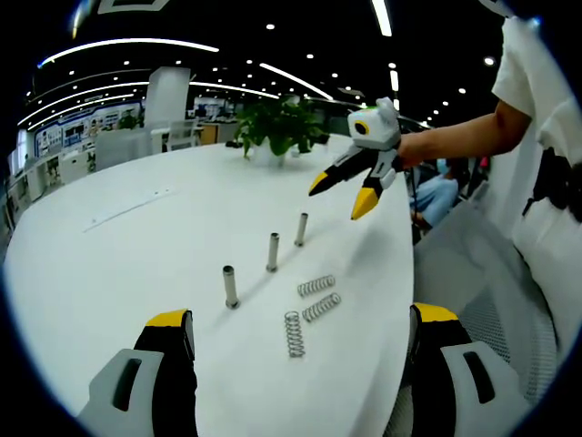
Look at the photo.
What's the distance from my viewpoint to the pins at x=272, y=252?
about 0.249 m

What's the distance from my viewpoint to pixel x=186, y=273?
about 0.228 m

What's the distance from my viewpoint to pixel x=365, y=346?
about 0.178 m

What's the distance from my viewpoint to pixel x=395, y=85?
about 3.621 m

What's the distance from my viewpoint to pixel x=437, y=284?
about 0.263 m

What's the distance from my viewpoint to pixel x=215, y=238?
about 0.310 m

